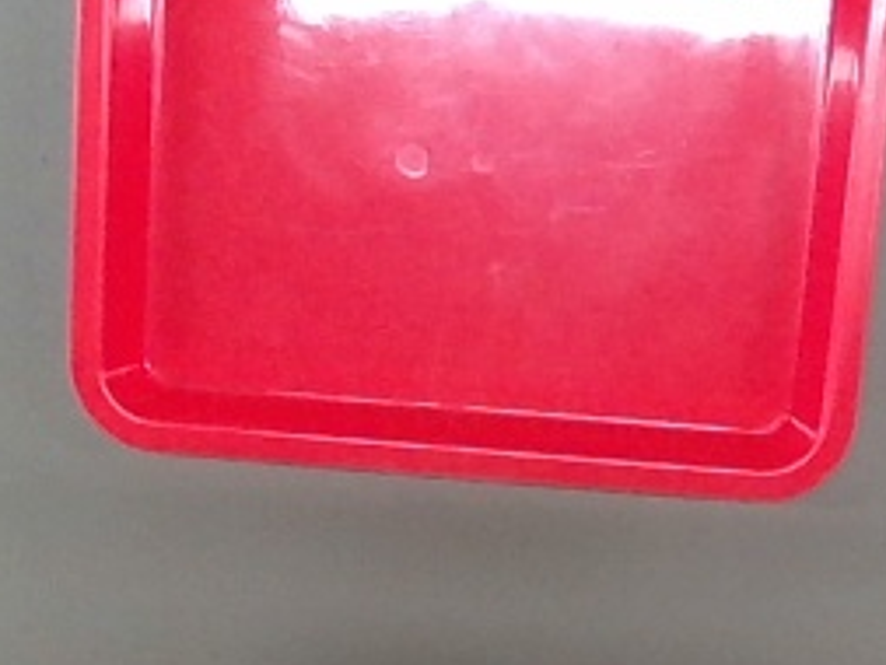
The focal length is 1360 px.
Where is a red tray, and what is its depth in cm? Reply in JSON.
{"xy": [124, 159], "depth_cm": 57.0}
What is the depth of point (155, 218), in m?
0.588
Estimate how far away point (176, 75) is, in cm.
57.8
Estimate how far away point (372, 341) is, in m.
0.597
